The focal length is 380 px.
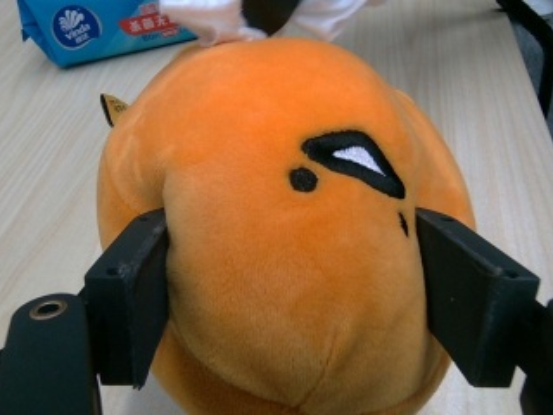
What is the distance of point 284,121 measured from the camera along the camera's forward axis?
0.082 metres

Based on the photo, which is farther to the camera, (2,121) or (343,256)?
(2,121)

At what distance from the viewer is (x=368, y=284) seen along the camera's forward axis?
7.2 cm

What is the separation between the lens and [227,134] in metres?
0.080

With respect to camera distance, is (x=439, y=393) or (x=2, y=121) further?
(x=2, y=121)

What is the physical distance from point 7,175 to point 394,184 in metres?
0.245

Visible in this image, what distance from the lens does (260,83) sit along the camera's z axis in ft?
0.288

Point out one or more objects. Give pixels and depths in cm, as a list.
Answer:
- orange plush toy (284, 225): 7.2 cm

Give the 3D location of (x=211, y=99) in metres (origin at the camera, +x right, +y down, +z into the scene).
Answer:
(-0.015, -0.025, 0.086)

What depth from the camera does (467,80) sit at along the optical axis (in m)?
0.240

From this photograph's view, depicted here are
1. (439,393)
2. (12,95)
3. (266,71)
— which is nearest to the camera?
(266,71)

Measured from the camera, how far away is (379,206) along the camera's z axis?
0.080m

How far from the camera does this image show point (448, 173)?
0.106 metres

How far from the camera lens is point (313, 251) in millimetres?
70

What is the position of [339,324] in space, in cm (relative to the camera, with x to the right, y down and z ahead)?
(1.1, 2.1, 6.8)

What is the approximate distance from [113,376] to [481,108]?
235 millimetres

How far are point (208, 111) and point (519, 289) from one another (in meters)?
0.069

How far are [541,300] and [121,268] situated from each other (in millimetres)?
163
